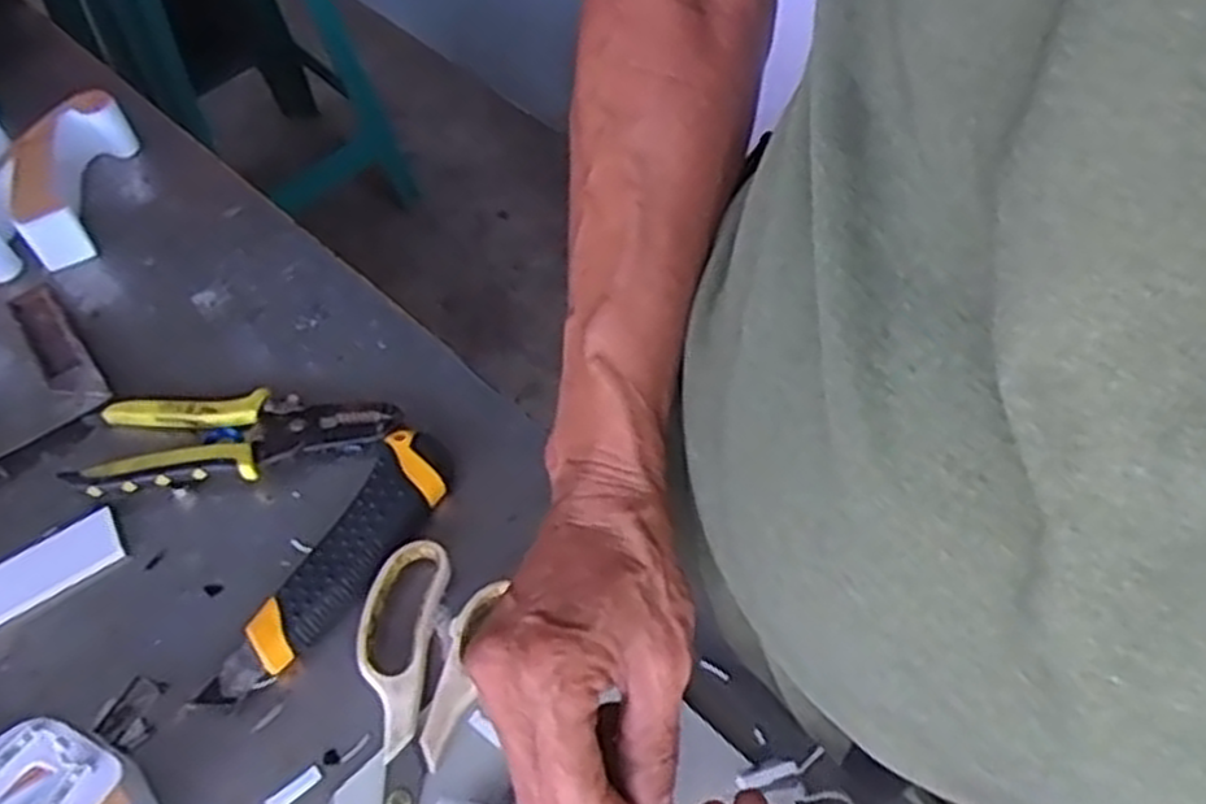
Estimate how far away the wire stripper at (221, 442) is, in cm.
53.5
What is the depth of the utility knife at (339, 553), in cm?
49.0
